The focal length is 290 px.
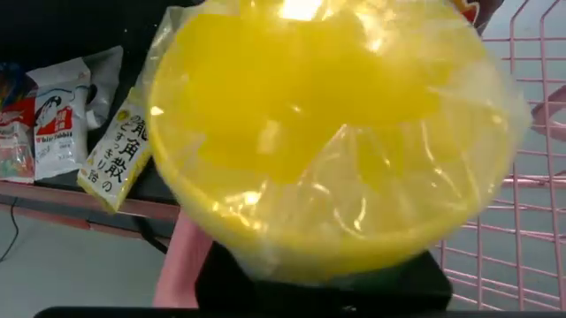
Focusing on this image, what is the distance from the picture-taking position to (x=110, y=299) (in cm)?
96.9

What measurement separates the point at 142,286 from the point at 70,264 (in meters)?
0.362

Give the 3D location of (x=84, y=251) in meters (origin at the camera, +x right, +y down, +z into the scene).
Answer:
(-0.727, 0.335, 1.058)

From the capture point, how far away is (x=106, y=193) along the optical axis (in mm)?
437

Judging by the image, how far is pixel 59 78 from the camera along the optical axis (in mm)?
542

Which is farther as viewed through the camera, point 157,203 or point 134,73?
point 134,73

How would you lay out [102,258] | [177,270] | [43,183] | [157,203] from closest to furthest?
[177,270] → [157,203] → [43,183] → [102,258]

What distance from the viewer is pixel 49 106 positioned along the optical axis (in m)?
0.528

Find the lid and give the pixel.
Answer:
(327,132)

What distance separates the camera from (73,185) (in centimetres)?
50.1

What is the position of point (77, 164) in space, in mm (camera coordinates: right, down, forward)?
(-355, 8, 498)

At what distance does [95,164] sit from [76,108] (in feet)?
0.408

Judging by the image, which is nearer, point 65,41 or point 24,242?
point 65,41

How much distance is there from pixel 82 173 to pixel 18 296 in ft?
3.470

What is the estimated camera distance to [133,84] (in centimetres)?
54.9

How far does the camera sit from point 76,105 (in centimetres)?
50.6

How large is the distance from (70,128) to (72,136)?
0.59 inches

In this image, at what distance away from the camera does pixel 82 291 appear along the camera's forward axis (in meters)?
1.017
